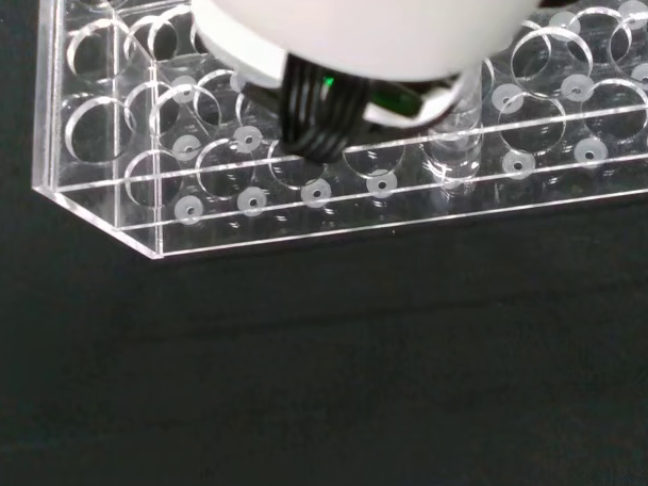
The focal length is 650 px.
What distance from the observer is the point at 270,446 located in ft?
0.705

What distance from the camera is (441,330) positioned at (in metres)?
0.219

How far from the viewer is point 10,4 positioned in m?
0.299

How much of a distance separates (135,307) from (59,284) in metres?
0.033

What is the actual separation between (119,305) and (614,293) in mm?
173

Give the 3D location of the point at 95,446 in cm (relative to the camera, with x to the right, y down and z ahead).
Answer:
(-7.8, 6.9, 22.4)

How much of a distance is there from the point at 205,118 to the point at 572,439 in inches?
6.71

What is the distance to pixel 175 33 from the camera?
0.856ft

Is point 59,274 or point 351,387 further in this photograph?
point 59,274

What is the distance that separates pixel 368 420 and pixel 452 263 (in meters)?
0.061

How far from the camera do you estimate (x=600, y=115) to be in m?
0.233

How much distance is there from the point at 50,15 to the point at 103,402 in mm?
127

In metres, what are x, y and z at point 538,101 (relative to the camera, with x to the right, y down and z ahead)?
(0.078, -0.051, 0.236)

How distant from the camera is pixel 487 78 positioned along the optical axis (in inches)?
9.53

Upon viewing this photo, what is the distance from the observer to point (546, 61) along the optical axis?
0.792ft

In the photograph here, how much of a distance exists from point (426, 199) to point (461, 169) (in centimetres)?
1.7

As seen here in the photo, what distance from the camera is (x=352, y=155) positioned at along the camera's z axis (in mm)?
239

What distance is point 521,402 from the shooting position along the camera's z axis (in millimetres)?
208

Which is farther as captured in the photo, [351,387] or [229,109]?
[229,109]

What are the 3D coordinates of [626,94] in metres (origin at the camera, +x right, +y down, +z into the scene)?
(0.108, -0.053, 0.234)
